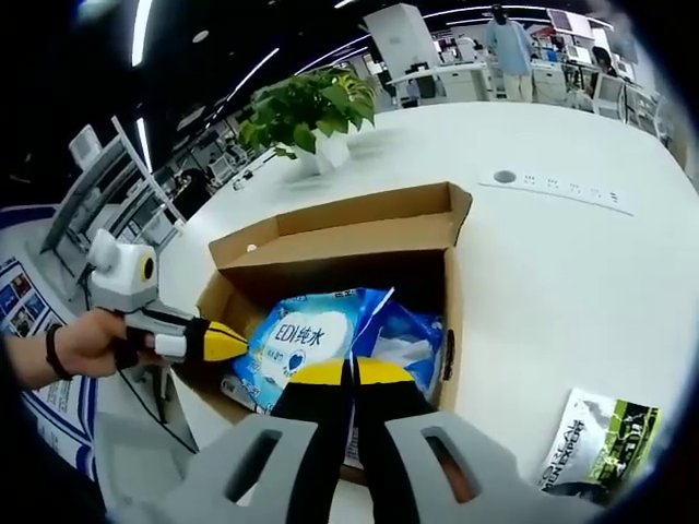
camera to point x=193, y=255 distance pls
The camera is 67.9 cm from point x=193, y=255.
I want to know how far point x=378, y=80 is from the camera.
394.5 cm.
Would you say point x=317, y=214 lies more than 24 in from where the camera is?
Nope.
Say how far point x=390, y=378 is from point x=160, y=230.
~232.8 cm
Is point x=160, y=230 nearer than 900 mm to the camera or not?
Nope.
